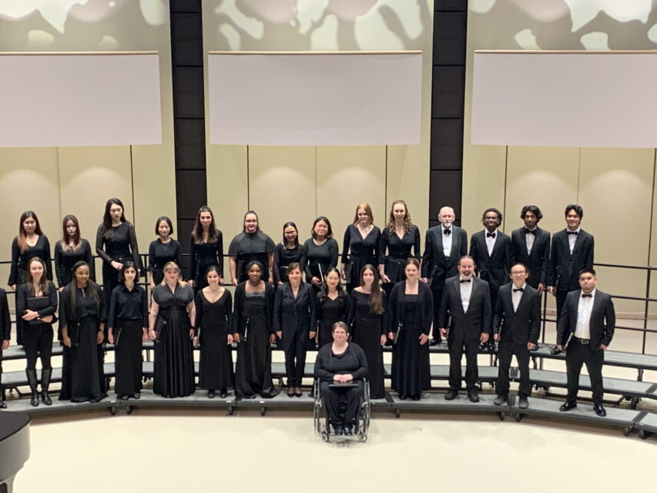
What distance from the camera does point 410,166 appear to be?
10473 mm

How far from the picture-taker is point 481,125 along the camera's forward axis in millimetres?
9951

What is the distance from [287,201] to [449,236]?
3146mm

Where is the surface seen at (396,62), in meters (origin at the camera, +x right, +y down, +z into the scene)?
(0.84, -2.27, 9.95)

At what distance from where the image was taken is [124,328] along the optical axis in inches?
298

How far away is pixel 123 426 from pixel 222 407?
0.97 metres

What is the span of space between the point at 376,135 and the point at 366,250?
2.38 metres

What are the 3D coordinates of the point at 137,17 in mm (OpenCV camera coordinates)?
(-2433, -2919, 10216)

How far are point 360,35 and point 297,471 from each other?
5815 mm

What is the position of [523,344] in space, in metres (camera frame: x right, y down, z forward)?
(1.81, 0.91, 7.49)

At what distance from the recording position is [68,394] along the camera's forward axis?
7.70m

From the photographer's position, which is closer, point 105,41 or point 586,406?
point 586,406

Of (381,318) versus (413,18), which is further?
(413,18)

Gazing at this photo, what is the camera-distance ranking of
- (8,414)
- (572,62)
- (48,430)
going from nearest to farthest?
(8,414)
(48,430)
(572,62)

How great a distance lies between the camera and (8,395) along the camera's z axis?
8074 millimetres

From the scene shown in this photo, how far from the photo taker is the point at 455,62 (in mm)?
10222

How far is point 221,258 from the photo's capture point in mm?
8371

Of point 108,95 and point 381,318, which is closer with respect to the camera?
point 381,318

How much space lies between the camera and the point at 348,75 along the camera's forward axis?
9.96 m

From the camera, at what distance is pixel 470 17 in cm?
1009

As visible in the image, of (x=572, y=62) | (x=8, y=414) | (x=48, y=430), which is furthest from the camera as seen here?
(x=572, y=62)

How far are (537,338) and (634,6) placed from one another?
16.0 ft

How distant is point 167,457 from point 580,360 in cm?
380
